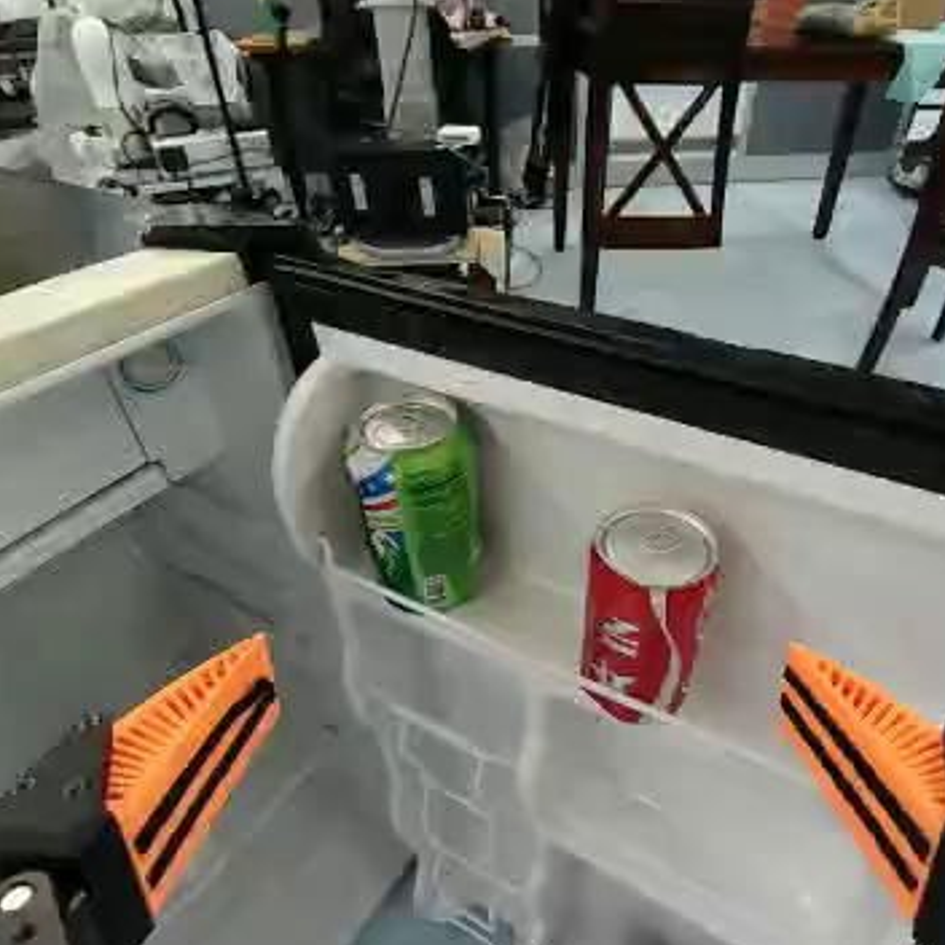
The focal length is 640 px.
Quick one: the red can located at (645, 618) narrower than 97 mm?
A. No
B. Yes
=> B
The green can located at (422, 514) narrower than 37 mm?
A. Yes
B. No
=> B
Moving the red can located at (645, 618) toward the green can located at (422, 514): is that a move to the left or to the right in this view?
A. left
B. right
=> A
